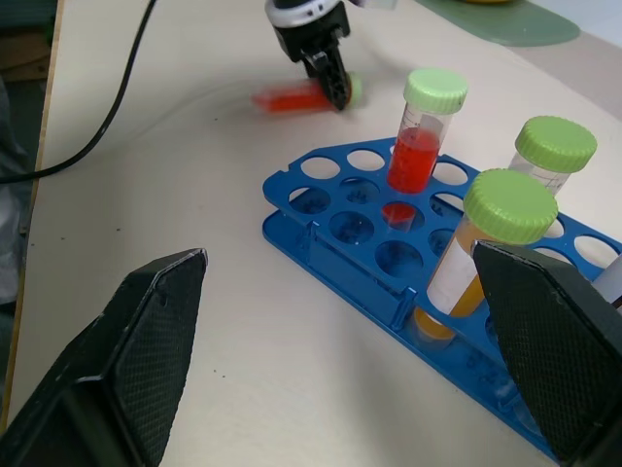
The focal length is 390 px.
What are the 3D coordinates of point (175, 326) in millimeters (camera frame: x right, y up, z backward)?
(-26, -19, -77)

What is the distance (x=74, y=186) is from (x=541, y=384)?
0.332m

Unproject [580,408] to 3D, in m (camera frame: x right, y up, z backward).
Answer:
(0.045, -0.029, -0.063)

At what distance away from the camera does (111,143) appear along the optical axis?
1.105 feet

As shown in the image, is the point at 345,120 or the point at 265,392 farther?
the point at 345,120

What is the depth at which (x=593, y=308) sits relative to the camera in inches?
2.54

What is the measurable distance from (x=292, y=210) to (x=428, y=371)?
0.125m

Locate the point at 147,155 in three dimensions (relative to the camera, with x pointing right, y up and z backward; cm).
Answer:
(-13.8, 6.7, -33.0)

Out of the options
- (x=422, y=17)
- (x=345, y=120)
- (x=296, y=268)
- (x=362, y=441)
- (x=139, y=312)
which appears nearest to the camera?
(x=139, y=312)

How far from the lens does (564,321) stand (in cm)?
6.6

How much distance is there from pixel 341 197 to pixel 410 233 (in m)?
0.050

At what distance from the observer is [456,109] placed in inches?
8.35

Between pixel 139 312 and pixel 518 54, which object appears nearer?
pixel 139 312

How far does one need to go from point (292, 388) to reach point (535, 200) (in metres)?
0.152

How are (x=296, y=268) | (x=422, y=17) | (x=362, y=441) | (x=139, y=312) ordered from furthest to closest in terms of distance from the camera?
(x=422, y=17) > (x=296, y=268) > (x=362, y=441) > (x=139, y=312)

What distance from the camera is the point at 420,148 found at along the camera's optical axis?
0.771 ft

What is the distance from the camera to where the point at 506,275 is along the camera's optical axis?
85mm

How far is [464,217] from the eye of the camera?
0.169 m

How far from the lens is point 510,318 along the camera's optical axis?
0.271ft

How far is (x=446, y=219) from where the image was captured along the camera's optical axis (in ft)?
0.808

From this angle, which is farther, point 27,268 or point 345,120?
point 345,120

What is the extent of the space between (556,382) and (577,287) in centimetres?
1.8

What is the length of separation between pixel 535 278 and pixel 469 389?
162 mm
